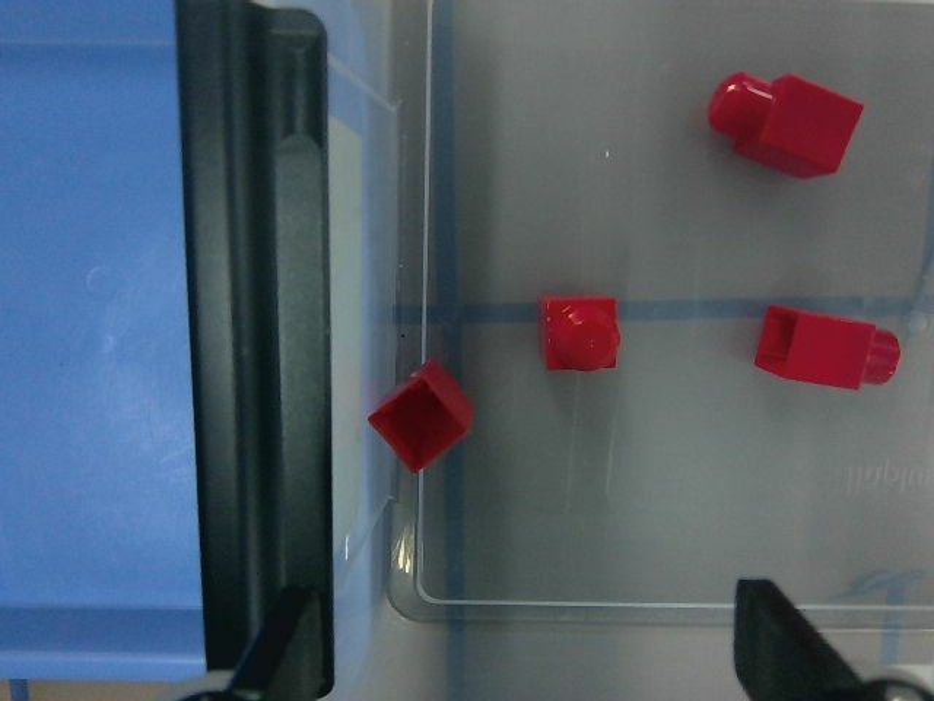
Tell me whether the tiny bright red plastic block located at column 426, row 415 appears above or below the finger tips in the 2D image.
above
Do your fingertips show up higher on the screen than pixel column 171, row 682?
yes
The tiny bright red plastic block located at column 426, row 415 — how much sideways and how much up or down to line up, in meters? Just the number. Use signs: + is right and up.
-0.032, 0.016
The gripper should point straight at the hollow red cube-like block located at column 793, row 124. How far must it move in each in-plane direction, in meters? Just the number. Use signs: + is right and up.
0.125, 0.140
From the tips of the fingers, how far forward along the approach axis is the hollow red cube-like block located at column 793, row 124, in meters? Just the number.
0.149
